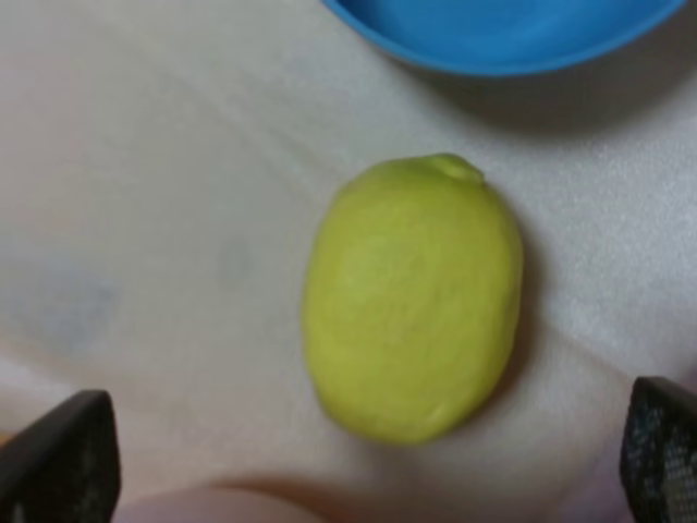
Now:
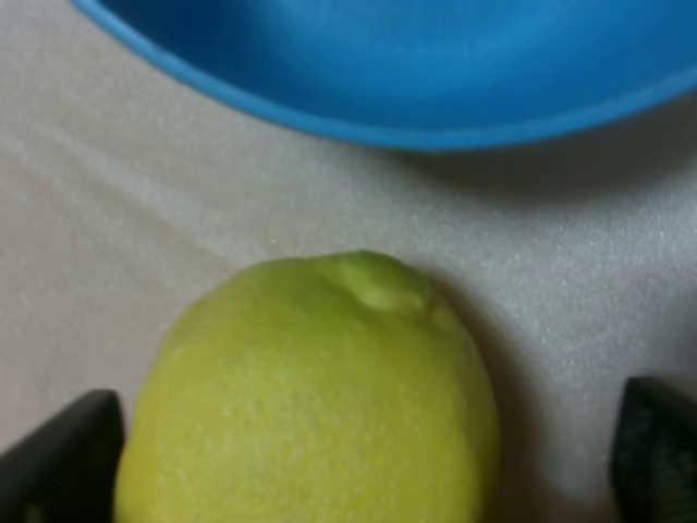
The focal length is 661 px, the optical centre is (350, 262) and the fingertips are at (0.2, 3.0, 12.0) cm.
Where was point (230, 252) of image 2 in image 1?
[350, 170]
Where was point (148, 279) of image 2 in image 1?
[298, 188]
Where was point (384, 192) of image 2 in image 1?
[449, 131]
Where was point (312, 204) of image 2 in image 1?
[403, 138]
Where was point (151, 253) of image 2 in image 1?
[300, 170]
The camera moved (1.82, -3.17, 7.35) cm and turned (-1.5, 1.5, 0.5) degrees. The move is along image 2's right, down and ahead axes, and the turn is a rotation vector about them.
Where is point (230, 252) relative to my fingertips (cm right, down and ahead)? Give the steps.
Match in image 1: (350, 170)
Lens distortion: small
Corrected for the turn = (350, 170) rotated by (1.5, -1.5, -0.5) degrees = (332, 152)
Parallax in x = 332 - 230 = 102 px
Pixels from centre = 332 - 350 = -18 px
Depth = (focal length × move right - pixels from centre × move ahead) / parallax = (661 × 1.82 - (-18) × 7.35) / 102 = (1203.02 - (-132.3)) / 102 = 1335.32 / 102 = 13.1 cm
Right of the camera = (x - centre x) × depth / focal length = (230 - 350) × 13.1 / 661 = -2.4 cm
Down from the camera = (y - centre y) × depth / focal length = (252 - 262) × 13.1 / 661 = -0.2 cm
Offset = (right, down, depth) - fingertips = (-2.4, -0.2, 13.1) - (0.2, 3.0, 12.0) = (-2.6, -3.2, 1.1) cm
Between the fingers? no
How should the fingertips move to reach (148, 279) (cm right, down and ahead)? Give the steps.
Match in image 1: (298, 188)
Lens distortion: small
Corrected for the turn = (298, 188) rotated by (1.5, -1.5, -0.5) degrees = (280, 171)
Parallax in x = 280 - 148 = 132 px
Pixels from centre = 280 - 350 = -70 px
Depth = (focal length × move right - pixels from centre × move ahead) / parallax = (661 × 1.82 - (-70) × 7.35) / 132 = (1203.02 - (-514.5)) / 132 = 1717.52 / 132 = 13.0 cm
Right of the camera = (x - centre x) × depth / focal length = (148 - 350) × 13.0 / 661 = -4.0 cm
Down from the camera = (y - centre y) × depth / focal length = (279 - 262) × 13.0 / 661 = 0.3 cm
Offset = (right, down, depth) - fingertips = (-4.0, 0.3, 13.0) - (0.2, 3.0, 12.0) = (-4.2, -2.7, 1.0) cm
Between the fingers? no
